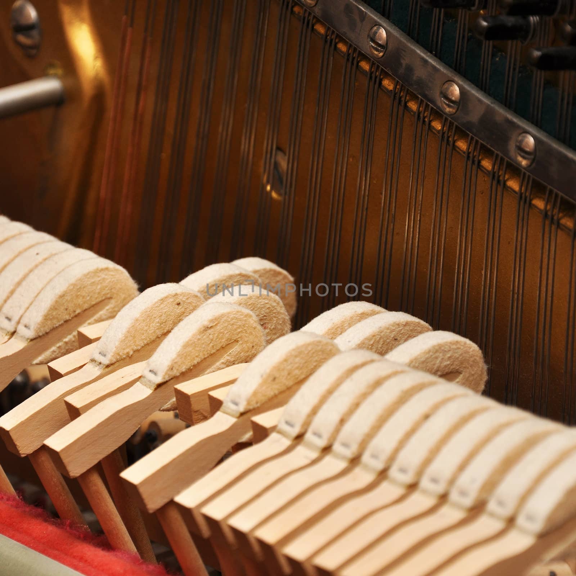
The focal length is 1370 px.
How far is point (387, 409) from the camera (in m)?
0.448
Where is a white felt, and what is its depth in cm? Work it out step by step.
Position in the image: (206, 342)
Endpoints: (143, 372), (257, 320)
Size in the image = √((257 - 143)² + (372 - 320)²) = 125 px
Physical size ≈ 4.6 cm
Distance from the camera = focal length · physical size / size in the image = 1370 · 4.6 / 125 = 50.4 cm
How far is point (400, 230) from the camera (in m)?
0.585
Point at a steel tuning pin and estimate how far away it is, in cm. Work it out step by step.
Position in the image: (505, 27)
Endpoints: (474, 28), (535, 27)
Size in the image = √((535 - 474)² + (28 - 27)²) = 61 px
Physical size ≈ 2.3 cm
Distance from the camera = focal length · physical size / size in the image = 1370 · 2.3 / 61 = 51.7 cm
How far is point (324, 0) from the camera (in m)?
0.587
